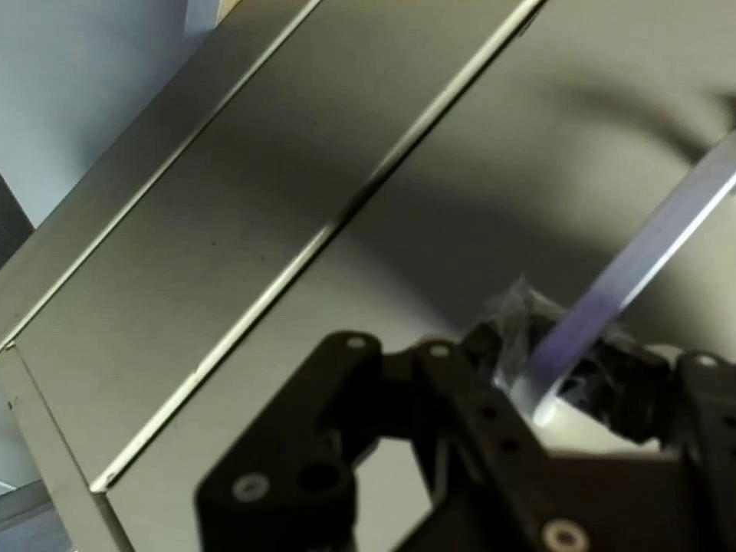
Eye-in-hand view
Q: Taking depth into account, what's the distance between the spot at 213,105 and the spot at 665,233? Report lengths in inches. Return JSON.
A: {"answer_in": 7.7}
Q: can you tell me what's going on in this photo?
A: a black gripper is close to a pale surface with raised light strips, near a long translucent purplish bar and some crumpled clear plastic.
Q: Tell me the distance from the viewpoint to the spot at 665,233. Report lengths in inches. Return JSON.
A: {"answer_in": 5.0}
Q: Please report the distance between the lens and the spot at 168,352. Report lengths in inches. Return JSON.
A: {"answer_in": 8.4}
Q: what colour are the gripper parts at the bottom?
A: black
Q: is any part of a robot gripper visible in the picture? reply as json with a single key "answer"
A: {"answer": "yes"}
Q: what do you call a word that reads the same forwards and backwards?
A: it's called a palindrome.
